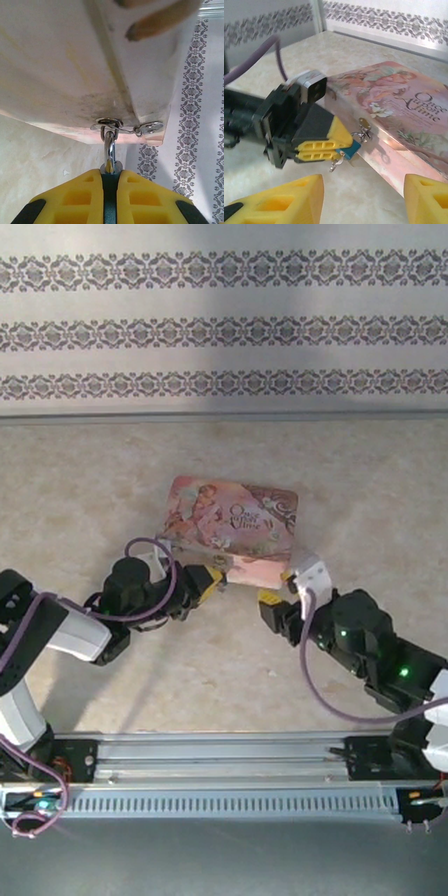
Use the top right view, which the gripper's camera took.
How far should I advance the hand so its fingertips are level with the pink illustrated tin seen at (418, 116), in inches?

about 6.0 in

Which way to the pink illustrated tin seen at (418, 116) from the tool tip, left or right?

right

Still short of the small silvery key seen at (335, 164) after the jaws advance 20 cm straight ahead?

no

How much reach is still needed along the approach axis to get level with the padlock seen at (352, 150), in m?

about 0.113 m

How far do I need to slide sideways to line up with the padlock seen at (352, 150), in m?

0.012 m left

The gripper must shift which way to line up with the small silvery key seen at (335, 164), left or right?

left

